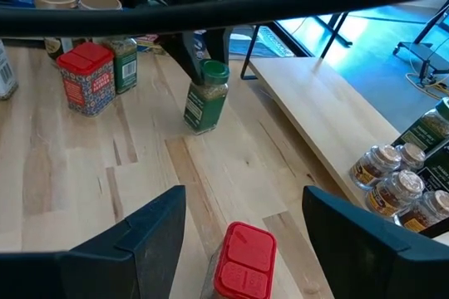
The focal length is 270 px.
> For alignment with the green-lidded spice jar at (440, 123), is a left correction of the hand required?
no
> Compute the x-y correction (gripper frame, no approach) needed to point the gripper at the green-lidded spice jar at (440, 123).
right by 28.5 centimeters, down by 3.6 centimeters
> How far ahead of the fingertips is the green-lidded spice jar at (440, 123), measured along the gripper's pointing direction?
25.5 centimeters
